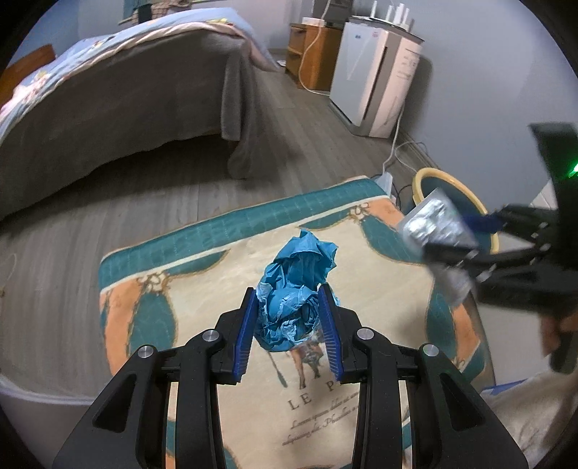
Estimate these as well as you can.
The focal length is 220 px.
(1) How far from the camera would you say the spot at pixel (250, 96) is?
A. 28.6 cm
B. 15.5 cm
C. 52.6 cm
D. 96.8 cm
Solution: C
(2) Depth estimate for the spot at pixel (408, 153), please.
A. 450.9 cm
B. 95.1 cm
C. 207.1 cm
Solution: B
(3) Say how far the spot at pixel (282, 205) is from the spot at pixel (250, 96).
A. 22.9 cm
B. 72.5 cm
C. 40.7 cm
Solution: C
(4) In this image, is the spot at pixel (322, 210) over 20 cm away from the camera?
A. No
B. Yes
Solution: B
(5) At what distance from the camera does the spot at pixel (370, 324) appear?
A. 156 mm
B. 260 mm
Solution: B
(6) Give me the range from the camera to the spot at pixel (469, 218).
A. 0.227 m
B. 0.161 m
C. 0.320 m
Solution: B
